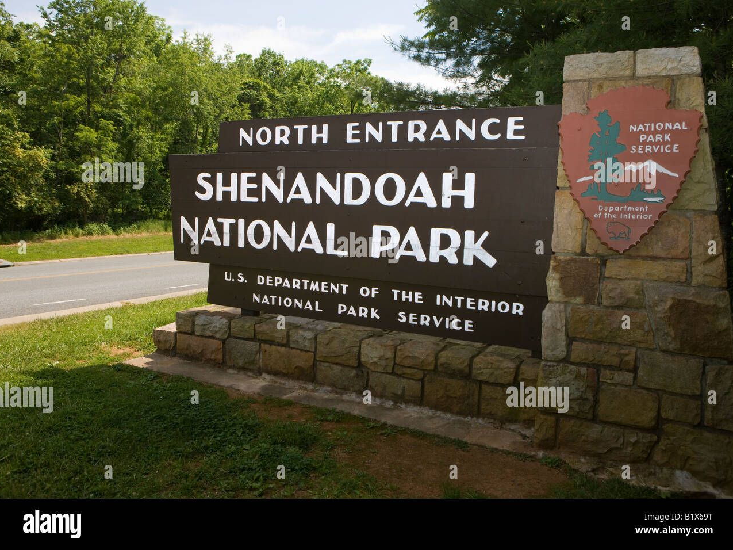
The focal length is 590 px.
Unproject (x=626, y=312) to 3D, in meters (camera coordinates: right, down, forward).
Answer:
(1.82, 0.26, 4.11)

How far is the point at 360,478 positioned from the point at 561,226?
229 centimetres

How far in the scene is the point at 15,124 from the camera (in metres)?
24.3

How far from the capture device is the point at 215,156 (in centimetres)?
631

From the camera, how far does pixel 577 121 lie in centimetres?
420

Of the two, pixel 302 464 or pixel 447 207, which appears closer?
pixel 302 464

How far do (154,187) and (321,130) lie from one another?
91.4ft

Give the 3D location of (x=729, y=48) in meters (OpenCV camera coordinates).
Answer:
(3.83, -2.39, 6.19)

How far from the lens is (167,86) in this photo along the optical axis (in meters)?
32.1

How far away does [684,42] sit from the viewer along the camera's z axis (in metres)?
6.52

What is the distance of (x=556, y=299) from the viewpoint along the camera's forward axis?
14.3ft

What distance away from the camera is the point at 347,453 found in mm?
4430

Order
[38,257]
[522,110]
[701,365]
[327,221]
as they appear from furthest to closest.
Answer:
[38,257]
[327,221]
[522,110]
[701,365]

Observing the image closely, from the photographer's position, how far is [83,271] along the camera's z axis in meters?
15.4

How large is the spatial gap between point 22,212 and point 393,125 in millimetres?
23833

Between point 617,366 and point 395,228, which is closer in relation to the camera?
point 617,366

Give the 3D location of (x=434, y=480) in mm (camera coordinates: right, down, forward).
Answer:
(464, 1401, 4026)

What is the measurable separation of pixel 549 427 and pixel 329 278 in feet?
8.22

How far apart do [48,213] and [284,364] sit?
2355 cm

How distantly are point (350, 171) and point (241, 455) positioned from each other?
2733 millimetres

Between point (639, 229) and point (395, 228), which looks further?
point (395, 228)

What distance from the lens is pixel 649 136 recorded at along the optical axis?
3913mm

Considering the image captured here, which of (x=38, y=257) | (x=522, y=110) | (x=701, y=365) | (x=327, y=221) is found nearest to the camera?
(x=701, y=365)
